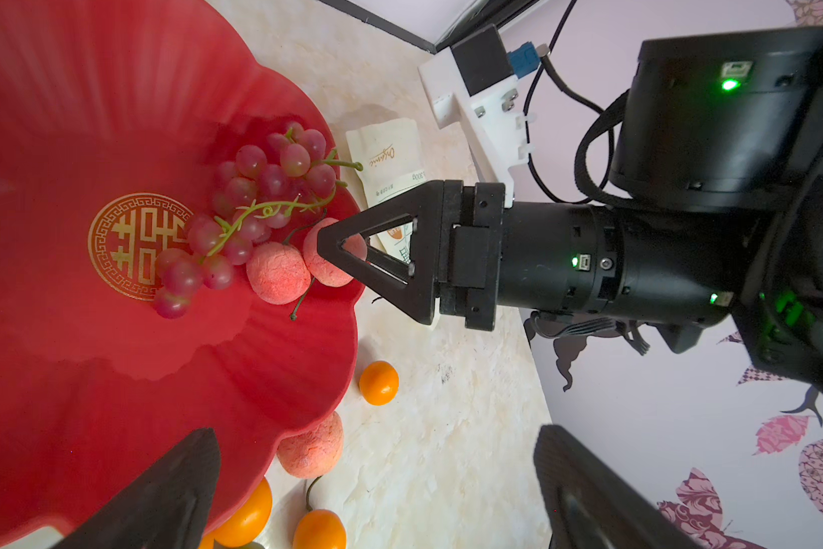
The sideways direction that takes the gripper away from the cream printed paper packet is left.
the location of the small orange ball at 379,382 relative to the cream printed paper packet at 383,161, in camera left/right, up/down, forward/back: 0.005 metres to the left, 0.184 metres down and 0.078 metres back
